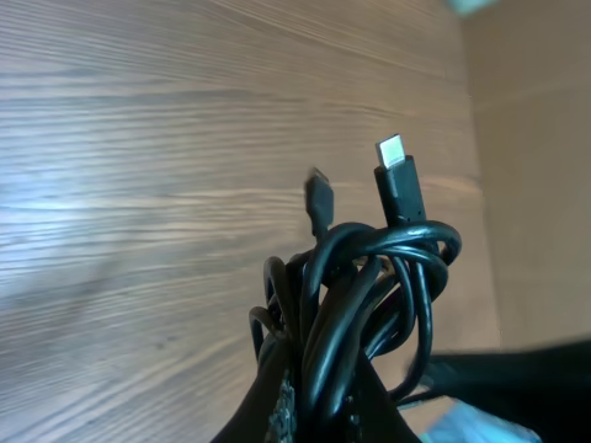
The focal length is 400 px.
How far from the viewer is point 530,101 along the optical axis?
2.541 feet

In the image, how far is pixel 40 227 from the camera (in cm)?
34.8

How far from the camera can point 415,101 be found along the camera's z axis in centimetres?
72.4

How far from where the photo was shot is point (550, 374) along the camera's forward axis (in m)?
0.121

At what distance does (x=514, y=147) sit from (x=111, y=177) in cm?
76.8

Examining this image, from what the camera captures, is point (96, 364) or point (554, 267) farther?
point (554, 267)

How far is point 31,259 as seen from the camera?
342 mm

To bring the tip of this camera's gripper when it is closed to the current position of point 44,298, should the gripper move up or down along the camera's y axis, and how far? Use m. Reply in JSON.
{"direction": "down", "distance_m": 0.030}

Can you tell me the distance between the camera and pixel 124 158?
395mm

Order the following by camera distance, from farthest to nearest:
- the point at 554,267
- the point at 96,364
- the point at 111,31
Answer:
the point at 554,267 → the point at 111,31 → the point at 96,364

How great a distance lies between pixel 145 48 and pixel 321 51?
25.9cm

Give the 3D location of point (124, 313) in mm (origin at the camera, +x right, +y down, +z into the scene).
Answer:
(-157, 85, 383)

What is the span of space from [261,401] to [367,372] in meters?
0.022

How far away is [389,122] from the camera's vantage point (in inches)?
26.32

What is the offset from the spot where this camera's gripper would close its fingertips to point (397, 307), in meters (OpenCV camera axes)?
(0.025, -0.007, 0.028)

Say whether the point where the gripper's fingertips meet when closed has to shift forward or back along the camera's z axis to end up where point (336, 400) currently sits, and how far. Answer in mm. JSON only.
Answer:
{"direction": "back", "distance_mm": 18}

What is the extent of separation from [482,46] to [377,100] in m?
0.379

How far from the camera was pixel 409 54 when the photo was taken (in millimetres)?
725

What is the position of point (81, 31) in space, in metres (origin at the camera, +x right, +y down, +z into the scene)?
(-0.195, -0.174, 0.380)

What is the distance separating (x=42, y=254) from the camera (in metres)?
0.347

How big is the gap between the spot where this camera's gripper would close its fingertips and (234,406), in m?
0.396

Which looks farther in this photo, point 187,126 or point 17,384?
point 187,126

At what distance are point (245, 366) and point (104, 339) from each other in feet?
0.510

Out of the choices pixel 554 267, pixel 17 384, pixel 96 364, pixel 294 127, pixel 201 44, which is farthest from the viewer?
pixel 554 267

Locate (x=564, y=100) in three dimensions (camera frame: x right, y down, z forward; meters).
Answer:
(0.518, -0.234, 0.726)

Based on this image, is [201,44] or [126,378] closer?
[126,378]

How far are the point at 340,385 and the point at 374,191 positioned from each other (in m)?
0.565
